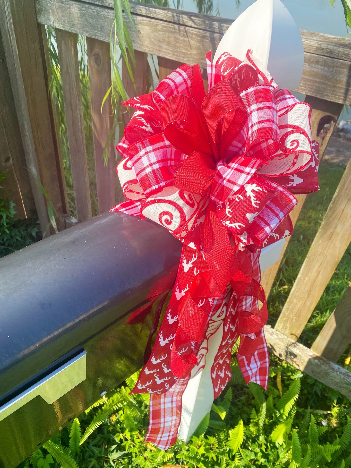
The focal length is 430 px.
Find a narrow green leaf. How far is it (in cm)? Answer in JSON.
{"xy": [129, 45], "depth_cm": 71.9}
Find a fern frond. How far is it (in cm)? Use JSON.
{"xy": [105, 412], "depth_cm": 89.2}
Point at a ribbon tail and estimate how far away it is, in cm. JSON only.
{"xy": [166, 416], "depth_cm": 68.3}
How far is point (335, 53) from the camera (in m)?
0.673
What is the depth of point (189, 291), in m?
0.498
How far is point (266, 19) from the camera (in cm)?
46.5
